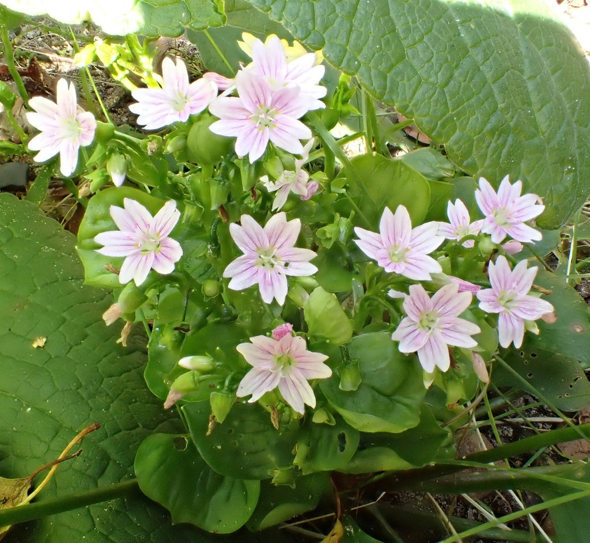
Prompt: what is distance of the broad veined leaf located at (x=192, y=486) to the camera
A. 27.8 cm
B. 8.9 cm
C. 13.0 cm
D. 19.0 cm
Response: D. 19.0 cm

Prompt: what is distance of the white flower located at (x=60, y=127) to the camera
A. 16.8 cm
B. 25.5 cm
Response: A. 16.8 cm

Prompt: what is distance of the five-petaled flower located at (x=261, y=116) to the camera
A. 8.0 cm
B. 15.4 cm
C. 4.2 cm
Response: B. 15.4 cm

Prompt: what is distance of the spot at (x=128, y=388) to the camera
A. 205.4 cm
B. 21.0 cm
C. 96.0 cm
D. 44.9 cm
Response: B. 21.0 cm

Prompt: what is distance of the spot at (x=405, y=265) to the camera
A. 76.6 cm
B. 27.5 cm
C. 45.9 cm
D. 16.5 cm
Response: D. 16.5 cm

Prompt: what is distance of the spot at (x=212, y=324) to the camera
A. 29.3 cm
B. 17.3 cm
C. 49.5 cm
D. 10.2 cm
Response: B. 17.3 cm

